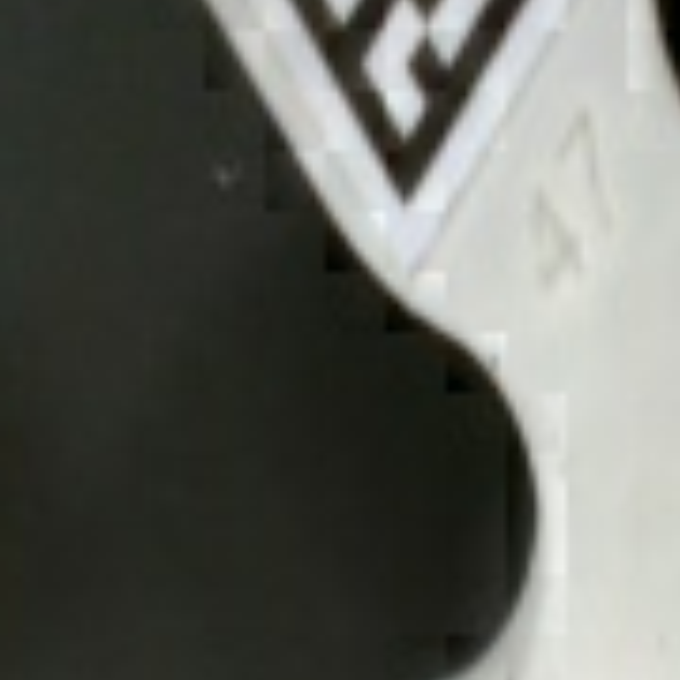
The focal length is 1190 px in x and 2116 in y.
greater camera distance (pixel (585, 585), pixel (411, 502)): pixel (411, 502)
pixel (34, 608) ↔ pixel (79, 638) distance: 6 mm
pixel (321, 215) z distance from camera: 148 mm
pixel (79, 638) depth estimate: 159 mm
